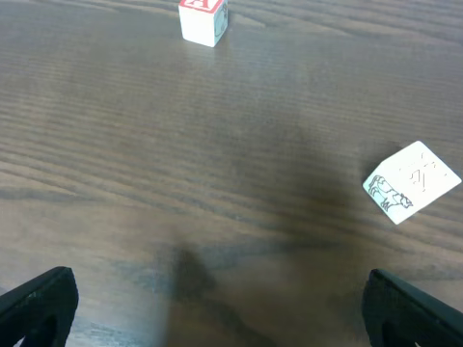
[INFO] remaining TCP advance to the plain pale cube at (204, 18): 0.196 metres
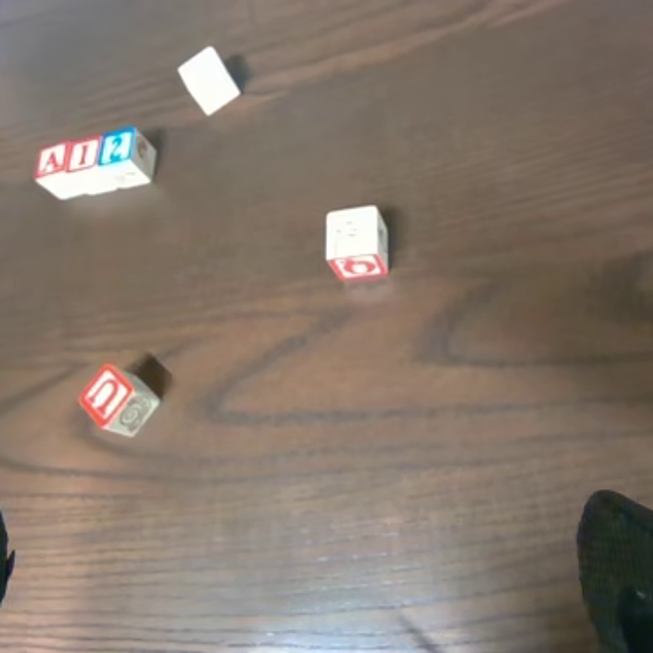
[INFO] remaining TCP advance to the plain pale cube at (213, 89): 0.395 metres
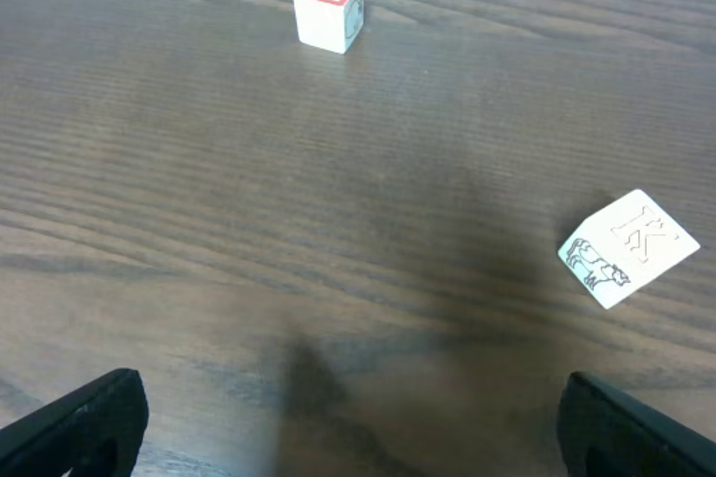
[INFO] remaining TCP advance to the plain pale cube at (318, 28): 0.206 metres
